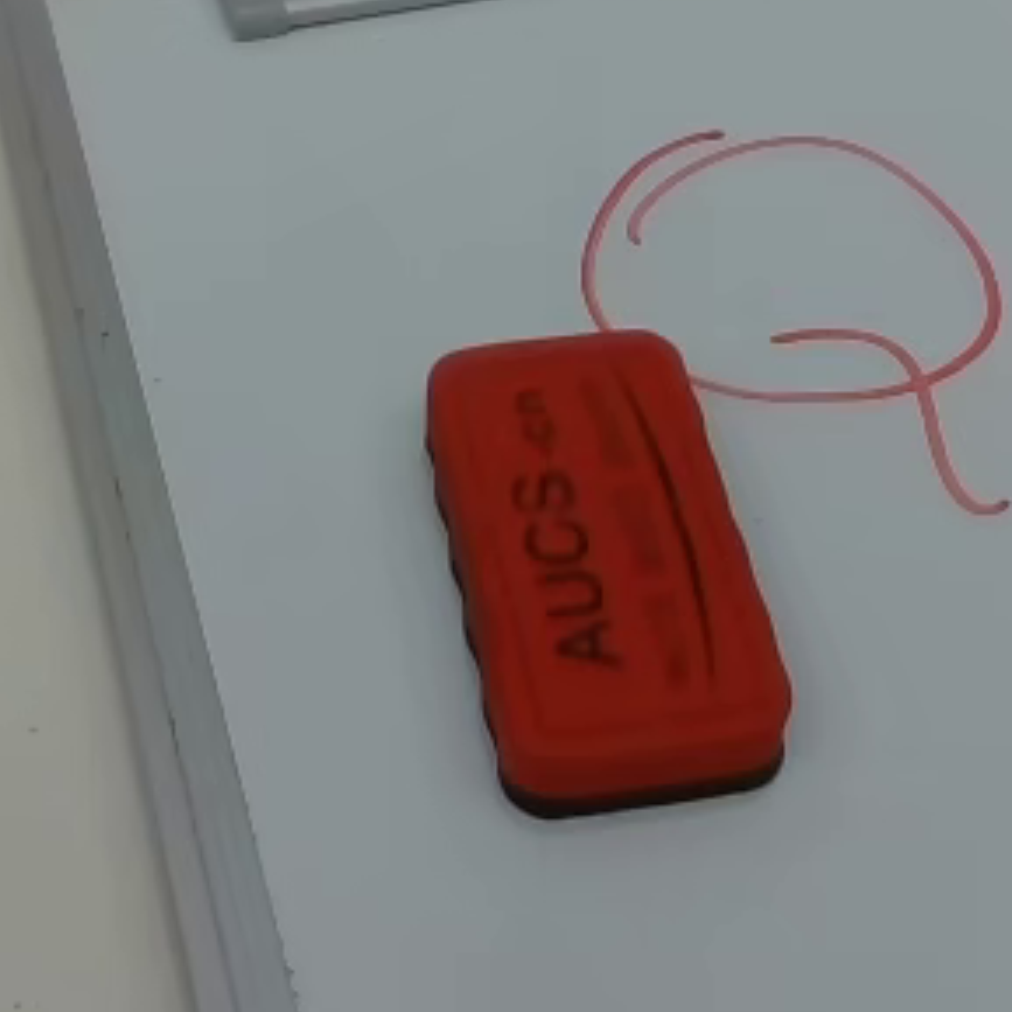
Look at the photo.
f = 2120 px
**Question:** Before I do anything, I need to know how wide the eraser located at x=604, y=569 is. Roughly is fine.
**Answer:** 6 cm

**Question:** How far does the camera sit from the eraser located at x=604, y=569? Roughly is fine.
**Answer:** 43 cm

